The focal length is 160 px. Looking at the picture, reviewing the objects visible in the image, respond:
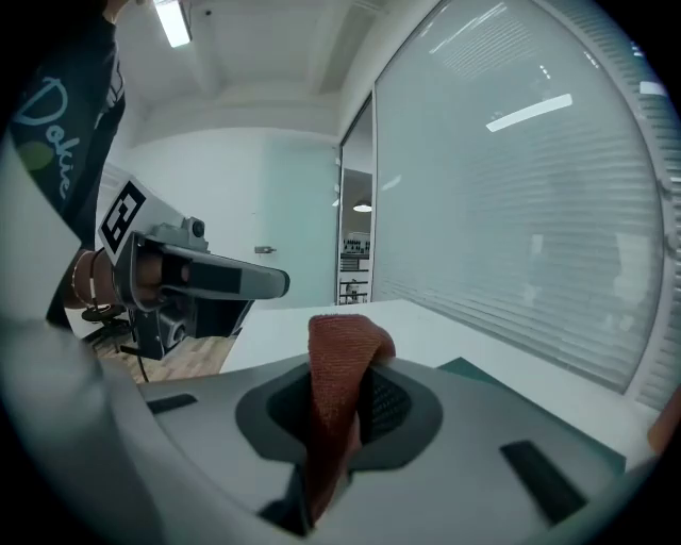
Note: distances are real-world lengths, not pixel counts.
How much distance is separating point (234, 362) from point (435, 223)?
0.724 m

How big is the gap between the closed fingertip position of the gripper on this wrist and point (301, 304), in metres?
1.820

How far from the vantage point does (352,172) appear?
6.935 feet

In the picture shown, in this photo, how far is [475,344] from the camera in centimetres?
30.8

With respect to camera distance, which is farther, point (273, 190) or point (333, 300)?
point (333, 300)

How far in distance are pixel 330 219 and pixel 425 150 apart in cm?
135.8

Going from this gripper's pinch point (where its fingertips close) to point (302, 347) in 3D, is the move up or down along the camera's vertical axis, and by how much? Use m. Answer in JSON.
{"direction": "down", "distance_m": 0.116}

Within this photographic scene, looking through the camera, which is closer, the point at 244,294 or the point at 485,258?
the point at 244,294

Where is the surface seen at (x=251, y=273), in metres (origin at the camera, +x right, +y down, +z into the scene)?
(-0.073, 0.002, 0.120)

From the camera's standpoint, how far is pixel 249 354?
11.04 inches

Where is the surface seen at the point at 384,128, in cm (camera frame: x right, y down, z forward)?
(26.5, -89.6, 79.6)

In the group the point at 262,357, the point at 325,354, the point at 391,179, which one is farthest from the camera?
the point at 391,179

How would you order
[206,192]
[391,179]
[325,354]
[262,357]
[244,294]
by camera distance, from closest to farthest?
[325,354] < [244,294] < [262,357] < [391,179] < [206,192]

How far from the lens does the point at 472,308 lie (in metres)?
0.404

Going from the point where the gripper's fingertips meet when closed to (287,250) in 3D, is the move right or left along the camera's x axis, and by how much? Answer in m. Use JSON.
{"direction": "left", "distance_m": 0.595}

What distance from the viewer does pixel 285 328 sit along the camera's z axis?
411 millimetres

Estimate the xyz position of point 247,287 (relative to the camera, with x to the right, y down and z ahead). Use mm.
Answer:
(-77, 14, 119)

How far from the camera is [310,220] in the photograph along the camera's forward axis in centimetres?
174.0

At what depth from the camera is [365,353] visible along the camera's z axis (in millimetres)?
75

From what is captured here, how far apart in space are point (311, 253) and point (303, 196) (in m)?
0.658

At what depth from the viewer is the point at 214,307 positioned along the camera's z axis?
5.64 inches

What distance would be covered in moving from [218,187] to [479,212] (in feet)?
7.285

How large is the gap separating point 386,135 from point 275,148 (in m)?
1.417

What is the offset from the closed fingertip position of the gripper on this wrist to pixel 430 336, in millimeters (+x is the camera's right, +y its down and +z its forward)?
(234, 118, 261)

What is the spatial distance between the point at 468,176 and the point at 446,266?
311mm

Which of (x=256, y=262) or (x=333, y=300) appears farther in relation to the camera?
(x=333, y=300)

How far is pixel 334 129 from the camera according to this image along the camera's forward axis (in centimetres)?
167.0
